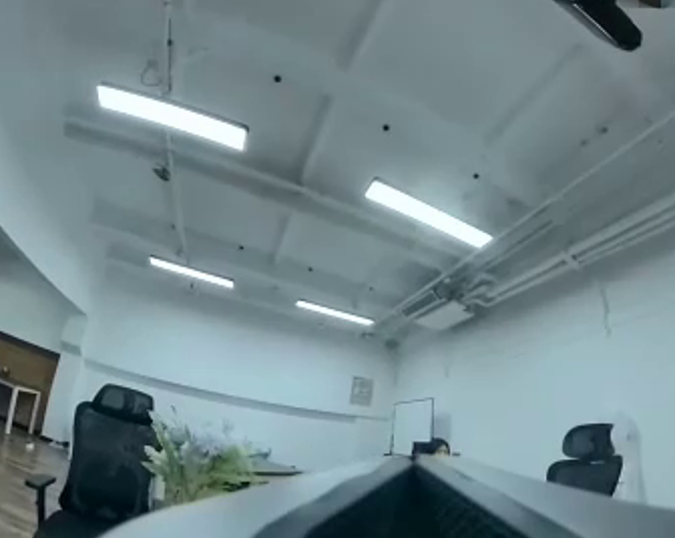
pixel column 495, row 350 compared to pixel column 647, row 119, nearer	pixel column 647, row 119
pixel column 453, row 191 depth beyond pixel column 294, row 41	3 feet
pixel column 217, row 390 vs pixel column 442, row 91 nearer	pixel column 442, row 91
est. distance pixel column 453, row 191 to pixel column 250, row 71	7 feet
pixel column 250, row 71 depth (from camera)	8 feet
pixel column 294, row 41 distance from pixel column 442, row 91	4 feet
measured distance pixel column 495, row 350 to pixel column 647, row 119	10 feet
